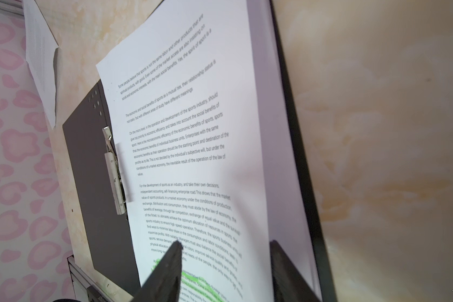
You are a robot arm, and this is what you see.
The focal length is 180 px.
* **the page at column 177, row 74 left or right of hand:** left
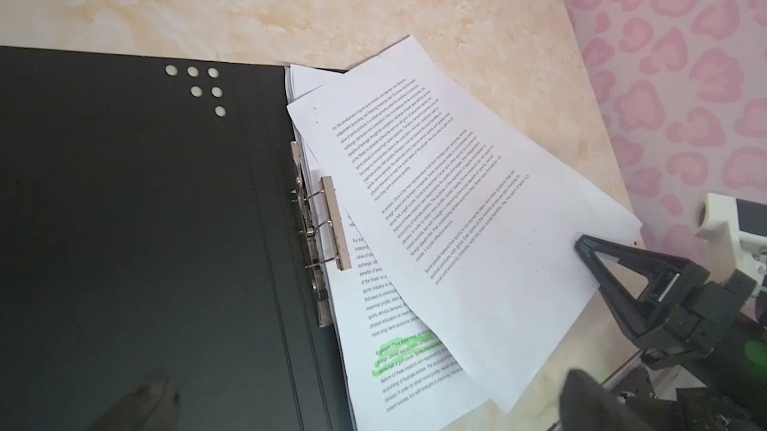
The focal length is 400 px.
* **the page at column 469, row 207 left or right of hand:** right
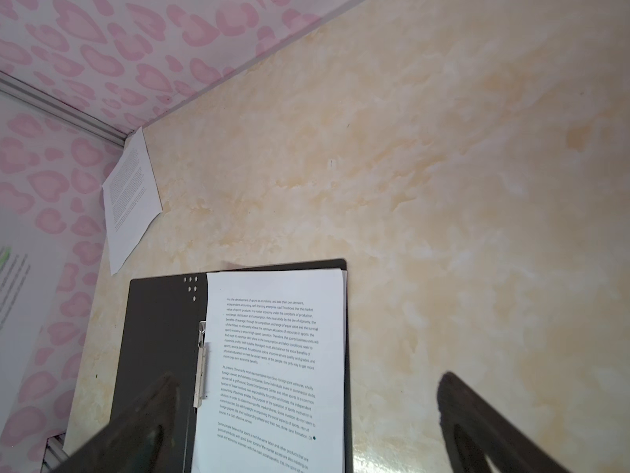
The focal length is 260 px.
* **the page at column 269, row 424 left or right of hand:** left
